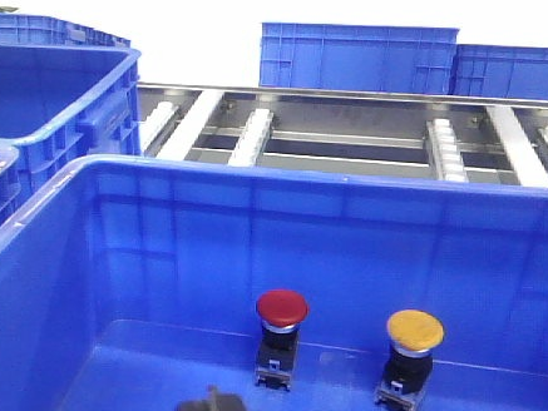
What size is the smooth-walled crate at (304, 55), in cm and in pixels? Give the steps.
Physical size: about 34.3 cm
Edge pixels: (262, 55), (452, 61)
Size in the image = sqrt((452 - 262)^2 + (61 - 55)^2) = 190 px
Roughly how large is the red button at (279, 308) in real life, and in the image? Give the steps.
Physical size: about 3.7 cm
Edge pixels: (257, 308), (309, 308)
Size in the image = 309 - 257 = 52 px
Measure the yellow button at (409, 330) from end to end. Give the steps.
Physical size: about 3.7 cm
Edge pixels: (388, 330), (443, 330)
Size in the image = 443 - 388 = 55 px
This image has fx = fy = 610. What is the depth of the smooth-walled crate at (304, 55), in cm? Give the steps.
Depth = focal length * physical size / size in the image = 610 * 34.3 / 190 = 110.1 cm
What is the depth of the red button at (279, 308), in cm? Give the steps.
Depth = focal length * physical size / size in the image = 610 * 3.7 / 52 = 43.4 cm
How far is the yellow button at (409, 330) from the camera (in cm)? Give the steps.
Depth = focal length * physical size / size in the image = 610 * 3.7 / 55 = 41.0 cm
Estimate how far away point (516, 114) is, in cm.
108.8
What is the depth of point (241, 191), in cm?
45.6
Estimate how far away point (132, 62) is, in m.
0.680
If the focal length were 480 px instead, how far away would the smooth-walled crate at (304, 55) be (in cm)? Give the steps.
Depth = focal length * physical size / size in the image = 480 * 34.3 / 190 = 86.7 cm
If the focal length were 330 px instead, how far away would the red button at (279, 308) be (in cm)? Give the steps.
Depth = focal length * physical size / size in the image = 330 * 3.7 / 52 = 23.5 cm
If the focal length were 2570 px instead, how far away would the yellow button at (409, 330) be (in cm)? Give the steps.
Depth = focal length * physical size / size in the image = 2570 * 3.7 / 55 = 172.9 cm
